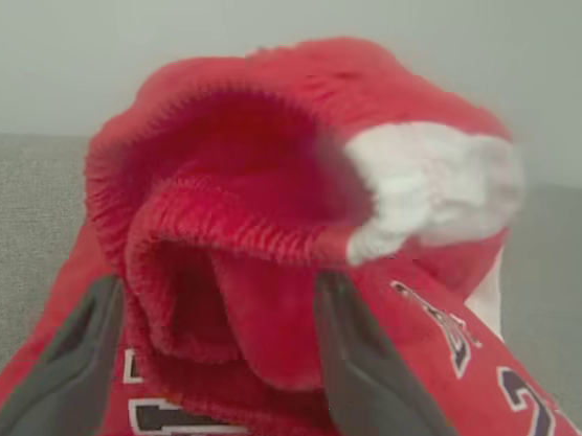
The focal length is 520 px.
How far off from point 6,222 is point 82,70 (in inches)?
11.02

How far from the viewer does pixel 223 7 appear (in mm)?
463

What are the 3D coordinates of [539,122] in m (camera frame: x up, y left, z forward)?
(0.109, -0.282, 0.647)

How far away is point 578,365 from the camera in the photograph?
0.261 meters

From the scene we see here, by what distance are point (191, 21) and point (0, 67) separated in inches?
6.81

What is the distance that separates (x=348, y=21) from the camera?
0.505 metres

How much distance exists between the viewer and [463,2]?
508 millimetres

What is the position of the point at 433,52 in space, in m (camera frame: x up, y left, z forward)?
(0.164, -0.138, 0.546)

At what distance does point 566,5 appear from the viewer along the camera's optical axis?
541 millimetres

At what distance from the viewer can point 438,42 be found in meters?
0.537

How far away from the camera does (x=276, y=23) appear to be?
48.7cm

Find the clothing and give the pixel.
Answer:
[273, 190]

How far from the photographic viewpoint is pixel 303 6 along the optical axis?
48.2 centimetres
